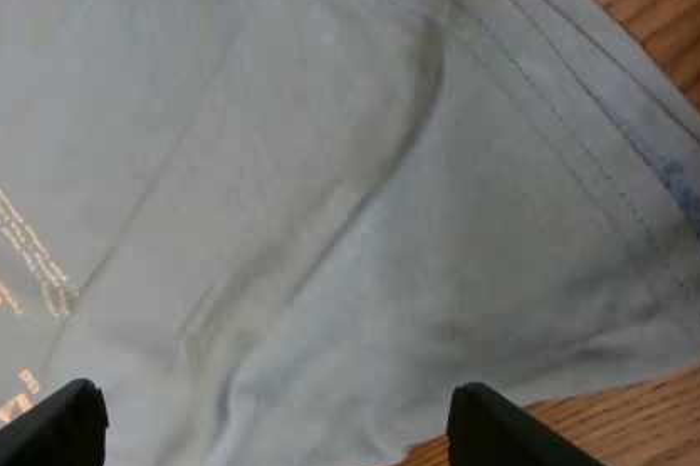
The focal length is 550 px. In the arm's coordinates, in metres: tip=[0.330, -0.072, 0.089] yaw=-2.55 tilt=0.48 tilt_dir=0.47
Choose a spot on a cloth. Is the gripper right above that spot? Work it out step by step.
Cloth: at (274, 171)
Going straight down, the gripper lands at: (415, 220)
Offset right in the picture ≈ -0.053 m
Offset up in the picture ≈ 0.009 m
Picture right, in the arm's axes = (cos(yaw), sin(yaw)) = (cos(-2.55), sin(-2.55)) = (-0.830, -0.558)
Picture up, in the arm's axes = (-sin(yaw), cos(yaw)) = (0.558, -0.830)
Move = offset right * picture right + offset up * picture up = -0.053 * (-0.830, -0.558) + 0.009 * (0.558, -0.830) = (0.049, 0.022) m
Goal = tip + move = (0.330, -0.072) + (0.049, 0.022) = (0.379, -0.050) m
Distance to move = sqrt(0.049^2 + 0.022^2) = 0.054 m
Lined up (within 0.02 m)? 0.054 >= 0.02, so no
